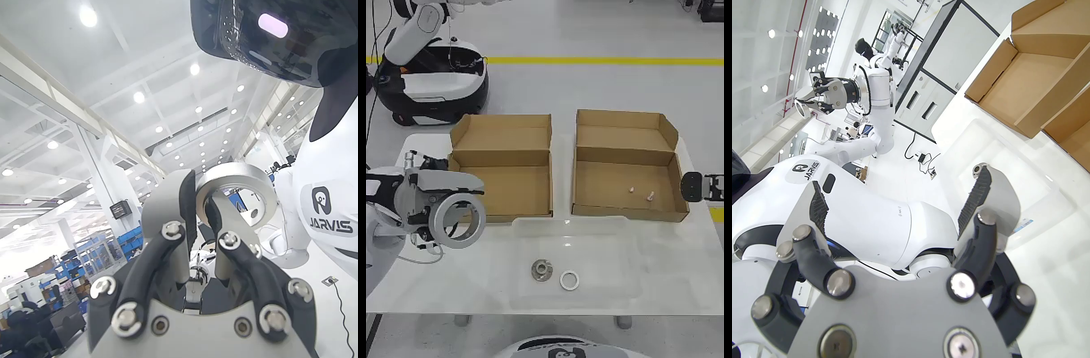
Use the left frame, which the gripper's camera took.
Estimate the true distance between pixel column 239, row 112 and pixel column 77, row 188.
Approx. 6.98 m.
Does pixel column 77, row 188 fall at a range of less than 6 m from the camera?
No.
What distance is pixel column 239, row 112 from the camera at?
Approx. 8.13 m.
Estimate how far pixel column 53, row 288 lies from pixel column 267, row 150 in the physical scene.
Approx. 8.16 m.
